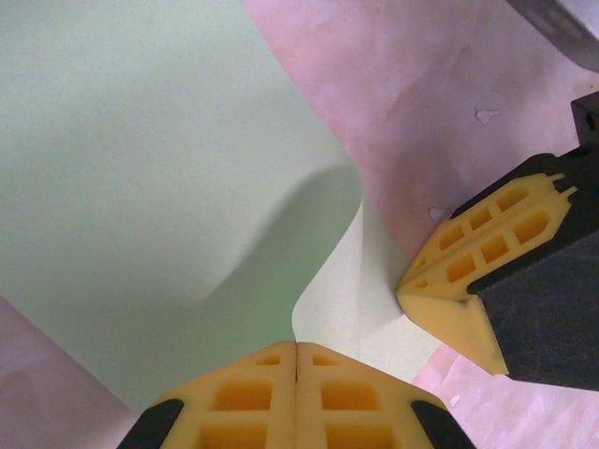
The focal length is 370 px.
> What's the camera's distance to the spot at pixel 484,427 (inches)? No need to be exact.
7 inches
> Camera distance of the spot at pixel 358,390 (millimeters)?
72 millimeters
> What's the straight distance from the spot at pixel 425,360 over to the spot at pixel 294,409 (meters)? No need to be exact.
0.10 meters
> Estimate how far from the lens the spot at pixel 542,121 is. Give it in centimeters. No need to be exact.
18 centimeters
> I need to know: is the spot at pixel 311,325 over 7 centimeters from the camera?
yes
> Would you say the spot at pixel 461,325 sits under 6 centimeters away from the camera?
no
